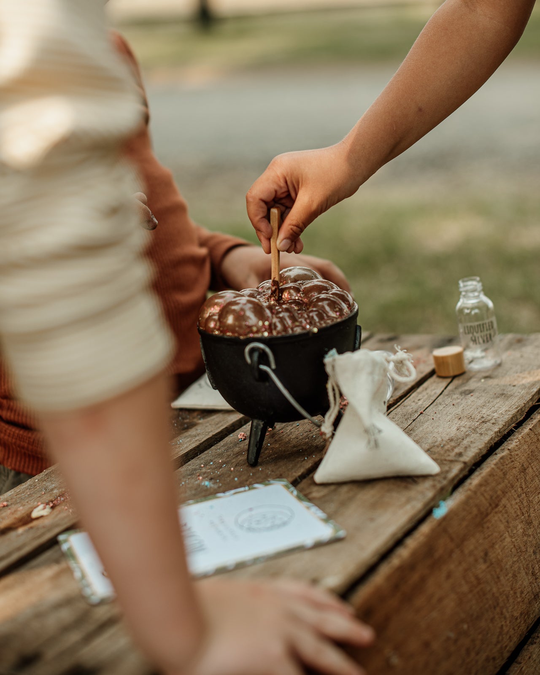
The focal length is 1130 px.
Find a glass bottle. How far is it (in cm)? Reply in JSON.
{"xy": [477, 326], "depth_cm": 106.6}
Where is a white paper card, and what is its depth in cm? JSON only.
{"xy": [222, 533], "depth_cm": 79.0}
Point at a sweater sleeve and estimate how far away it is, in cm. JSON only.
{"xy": [202, 234], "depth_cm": 128.2}
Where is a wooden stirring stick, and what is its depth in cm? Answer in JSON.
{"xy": [275, 252], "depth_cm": 92.4}
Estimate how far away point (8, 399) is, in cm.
104.7
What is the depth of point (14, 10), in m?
0.600
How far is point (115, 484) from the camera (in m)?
0.620
